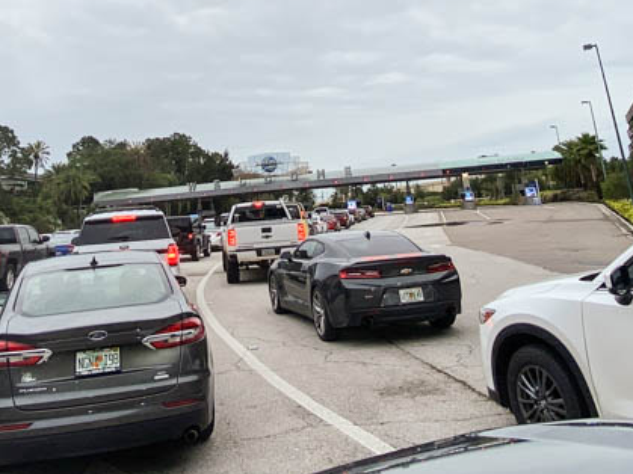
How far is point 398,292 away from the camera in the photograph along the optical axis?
8.20 meters

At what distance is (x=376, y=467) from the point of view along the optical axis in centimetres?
214

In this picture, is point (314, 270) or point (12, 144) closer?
point (314, 270)

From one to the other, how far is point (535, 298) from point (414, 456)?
2331 millimetres

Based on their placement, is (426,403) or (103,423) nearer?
(103,423)

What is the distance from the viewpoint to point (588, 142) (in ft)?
217

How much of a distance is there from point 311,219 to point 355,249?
107ft

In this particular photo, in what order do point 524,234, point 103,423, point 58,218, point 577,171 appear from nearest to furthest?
1. point 103,423
2. point 524,234
3. point 577,171
4. point 58,218

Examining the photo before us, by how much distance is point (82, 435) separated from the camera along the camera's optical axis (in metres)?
4.18

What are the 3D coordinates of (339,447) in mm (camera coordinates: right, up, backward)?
(182, -1561, -4613)

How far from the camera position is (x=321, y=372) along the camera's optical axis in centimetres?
710

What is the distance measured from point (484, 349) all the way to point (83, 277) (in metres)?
3.32

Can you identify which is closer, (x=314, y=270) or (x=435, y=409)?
(x=435, y=409)

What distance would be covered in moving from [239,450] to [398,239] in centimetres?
521

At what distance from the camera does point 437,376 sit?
6.55 meters

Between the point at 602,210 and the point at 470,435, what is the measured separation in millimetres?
42266

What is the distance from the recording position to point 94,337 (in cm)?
442

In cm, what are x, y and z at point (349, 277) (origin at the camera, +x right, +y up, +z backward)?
(47, -54, -833)

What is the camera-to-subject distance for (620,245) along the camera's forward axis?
20323 mm

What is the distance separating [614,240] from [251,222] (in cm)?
1341

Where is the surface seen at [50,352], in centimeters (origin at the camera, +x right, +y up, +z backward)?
(-168, -76, -437)

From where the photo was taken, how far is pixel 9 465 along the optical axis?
4.48 metres

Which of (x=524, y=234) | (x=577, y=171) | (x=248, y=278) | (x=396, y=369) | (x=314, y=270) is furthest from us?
(x=577, y=171)
